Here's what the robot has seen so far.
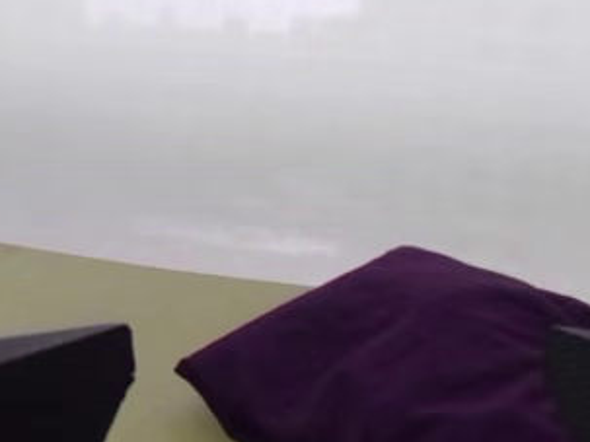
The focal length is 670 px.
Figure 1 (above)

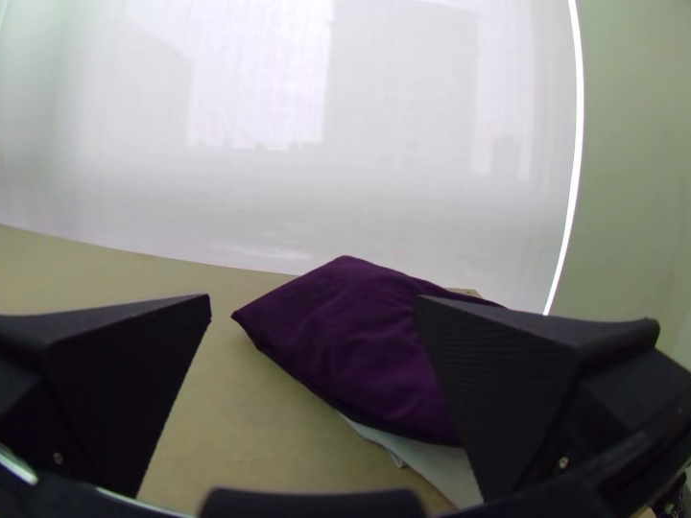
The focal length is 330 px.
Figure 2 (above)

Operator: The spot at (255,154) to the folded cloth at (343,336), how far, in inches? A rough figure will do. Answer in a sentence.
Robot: Taking depth into account, the spot at (255,154) and the folded cloth at (343,336) are 18 inches apart.
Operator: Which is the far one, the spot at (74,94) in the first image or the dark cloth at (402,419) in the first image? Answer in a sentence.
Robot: Of the pair the spot at (74,94) in the first image and the dark cloth at (402,419) in the first image, the one farther out is the spot at (74,94) in the first image.
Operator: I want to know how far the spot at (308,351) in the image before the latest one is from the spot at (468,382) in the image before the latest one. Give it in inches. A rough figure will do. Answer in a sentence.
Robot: Taking depth into account, the spot at (308,351) in the image before the latest one and the spot at (468,382) in the image before the latest one are 4 inches apart.
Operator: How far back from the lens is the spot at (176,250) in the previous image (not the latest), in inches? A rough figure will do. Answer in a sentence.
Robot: In camera coordinates, the spot at (176,250) in the previous image (not the latest) has a depth of 28 inches.
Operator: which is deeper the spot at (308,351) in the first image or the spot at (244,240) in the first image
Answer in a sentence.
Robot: Of the spot at (308,351) in the first image and the spot at (244,240) in the first image, the more remote from the camera is the spot at (244,240) in the first image.
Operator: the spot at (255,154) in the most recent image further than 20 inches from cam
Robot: yes
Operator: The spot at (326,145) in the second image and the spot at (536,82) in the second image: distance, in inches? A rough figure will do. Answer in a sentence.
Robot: The segment joining the spot at (326,145) in the second image and the spot at (536,82) in the second image has a length of 20 inches.
